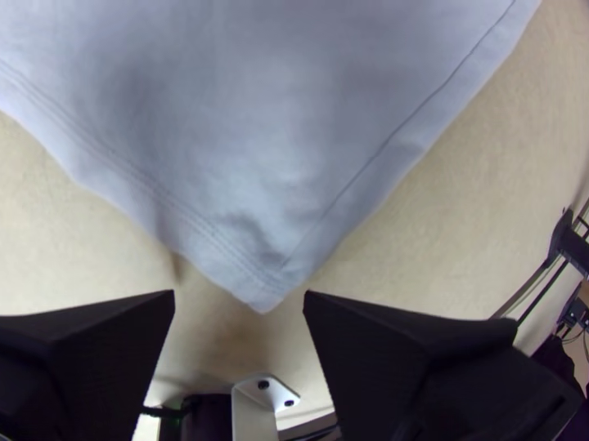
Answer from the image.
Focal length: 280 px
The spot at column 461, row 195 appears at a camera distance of 5.0 in.
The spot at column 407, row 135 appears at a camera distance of 4.2 in.
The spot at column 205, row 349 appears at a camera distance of 5.5 in.
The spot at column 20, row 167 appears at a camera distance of 2.8 in.
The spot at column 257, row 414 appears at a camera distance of 6.4 in.
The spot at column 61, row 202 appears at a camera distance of 3.3 in.
